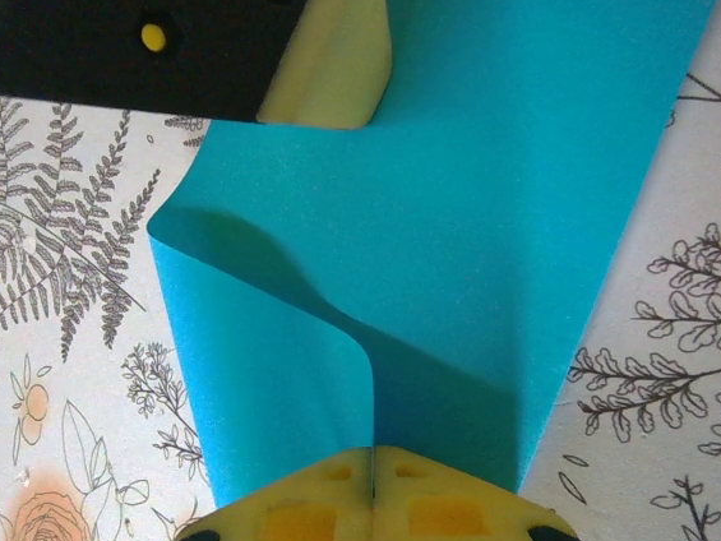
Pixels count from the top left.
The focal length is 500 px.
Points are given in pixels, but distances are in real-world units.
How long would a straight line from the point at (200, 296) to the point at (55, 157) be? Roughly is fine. ~3 inches
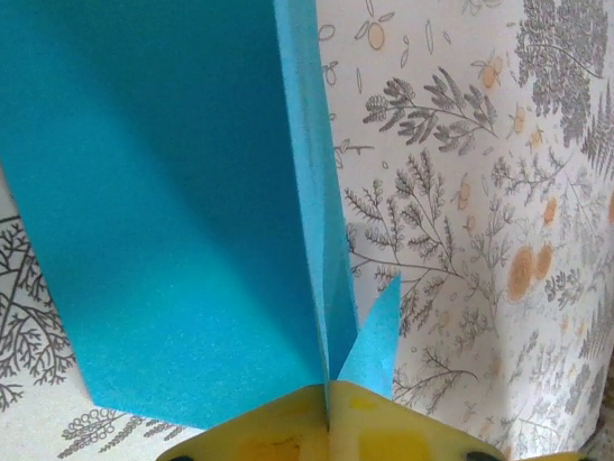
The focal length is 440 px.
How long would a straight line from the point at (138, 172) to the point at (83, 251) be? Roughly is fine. ~1 inch
